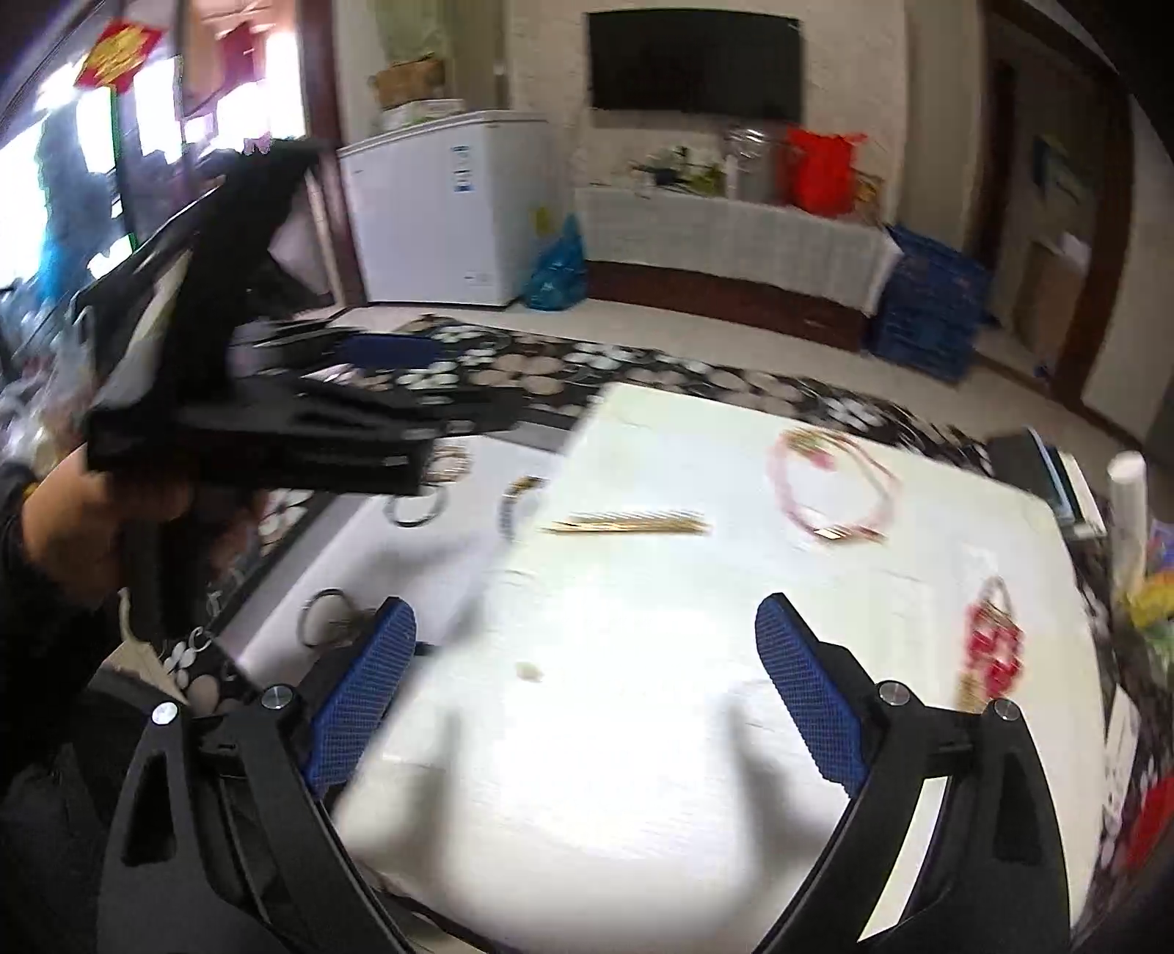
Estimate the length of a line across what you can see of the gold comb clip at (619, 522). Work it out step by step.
Actual span ≈ 6.8 cm
Endpoints: (554, 522), (706, 522)
Span in pixels = 706 - 554 = 152 px
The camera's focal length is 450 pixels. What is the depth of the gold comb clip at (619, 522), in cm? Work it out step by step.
Depth = focal length · actual span / span in pixels = 450 · 6.8 / 152 = 20.1 cm
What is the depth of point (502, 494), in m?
0.346
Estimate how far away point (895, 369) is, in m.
1.373
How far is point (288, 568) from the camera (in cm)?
27.8
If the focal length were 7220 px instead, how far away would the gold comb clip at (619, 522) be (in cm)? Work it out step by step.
Depth = focal length · actual span / span in pixels = 7220 · 6.8 / 152 = 323.0 cm
